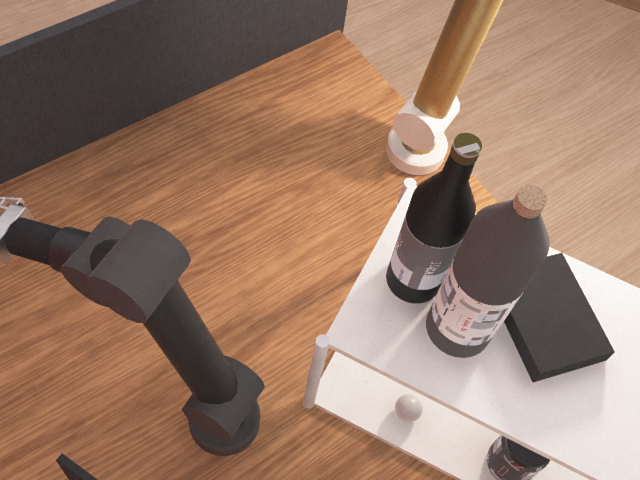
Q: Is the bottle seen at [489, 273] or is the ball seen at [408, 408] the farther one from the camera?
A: ball
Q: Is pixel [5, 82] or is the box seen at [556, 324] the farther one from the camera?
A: pixel [5, 82]
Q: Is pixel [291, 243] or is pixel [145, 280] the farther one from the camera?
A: pixel [291, 243]
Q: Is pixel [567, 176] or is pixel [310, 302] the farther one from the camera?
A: pixel [567, 176]
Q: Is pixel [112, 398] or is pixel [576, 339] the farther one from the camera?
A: pixel [112, 398]
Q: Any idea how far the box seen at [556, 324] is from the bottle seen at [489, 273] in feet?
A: 0.8
